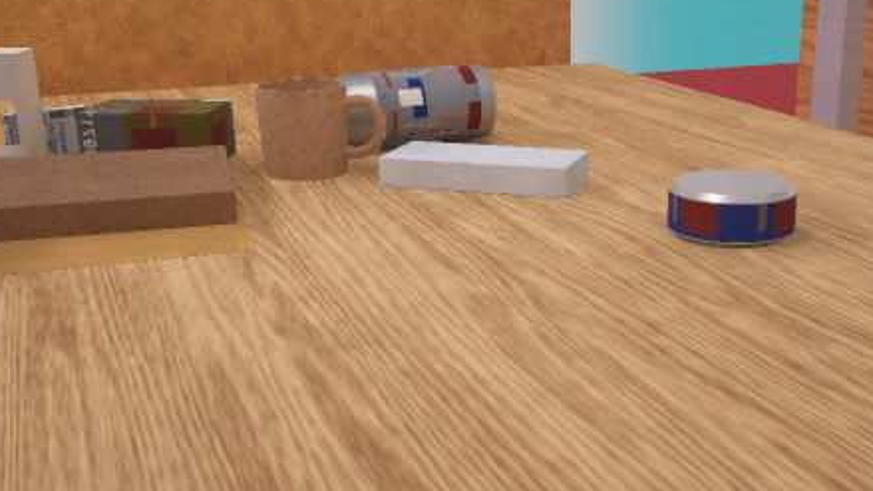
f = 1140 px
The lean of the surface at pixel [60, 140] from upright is 0 deg.
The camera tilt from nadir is 74 deg.
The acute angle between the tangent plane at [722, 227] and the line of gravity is 0 deg.
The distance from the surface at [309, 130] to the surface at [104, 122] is 18.4cm.
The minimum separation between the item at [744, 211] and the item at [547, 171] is 10.3cm.
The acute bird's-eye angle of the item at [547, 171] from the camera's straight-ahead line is 67 deg.
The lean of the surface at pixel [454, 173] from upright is 0 deg.
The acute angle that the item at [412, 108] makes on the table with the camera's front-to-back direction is 69 deg.
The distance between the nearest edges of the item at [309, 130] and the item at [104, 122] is 4.5cm.
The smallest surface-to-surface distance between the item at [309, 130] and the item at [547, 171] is 1.5cm.
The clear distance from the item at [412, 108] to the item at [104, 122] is 4.1cm.
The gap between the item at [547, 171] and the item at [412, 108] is 6.8cm.
